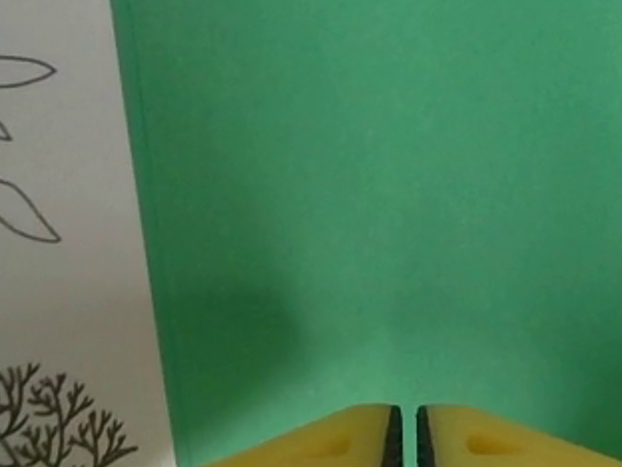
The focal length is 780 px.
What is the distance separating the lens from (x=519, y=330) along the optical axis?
4.66 inches

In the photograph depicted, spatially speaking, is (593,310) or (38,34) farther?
(593,310)

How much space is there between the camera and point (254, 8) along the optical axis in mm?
96

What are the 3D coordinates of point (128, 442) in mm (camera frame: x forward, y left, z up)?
(98, 21, -25)

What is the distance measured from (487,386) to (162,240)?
5.5cm

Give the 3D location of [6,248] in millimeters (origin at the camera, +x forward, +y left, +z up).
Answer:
(86, 32, -1)

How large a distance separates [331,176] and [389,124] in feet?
0.037

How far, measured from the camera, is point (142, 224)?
9.4 centimetres

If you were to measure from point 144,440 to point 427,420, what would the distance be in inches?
1.41

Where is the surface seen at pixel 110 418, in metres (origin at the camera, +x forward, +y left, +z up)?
(0.096, 0.023, -0.021)

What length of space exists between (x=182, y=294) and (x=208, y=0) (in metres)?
0.036

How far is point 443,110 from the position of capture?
11.0cm

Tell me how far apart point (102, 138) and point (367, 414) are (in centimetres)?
4.3

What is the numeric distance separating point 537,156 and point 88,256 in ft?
0.213

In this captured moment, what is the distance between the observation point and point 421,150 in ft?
0.362

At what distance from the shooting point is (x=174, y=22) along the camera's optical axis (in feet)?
0.298

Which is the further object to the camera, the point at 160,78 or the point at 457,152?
the point at 457,152

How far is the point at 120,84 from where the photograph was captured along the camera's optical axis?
89 mm

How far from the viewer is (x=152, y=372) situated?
0.322ft

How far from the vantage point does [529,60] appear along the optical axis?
11.2 centimetres
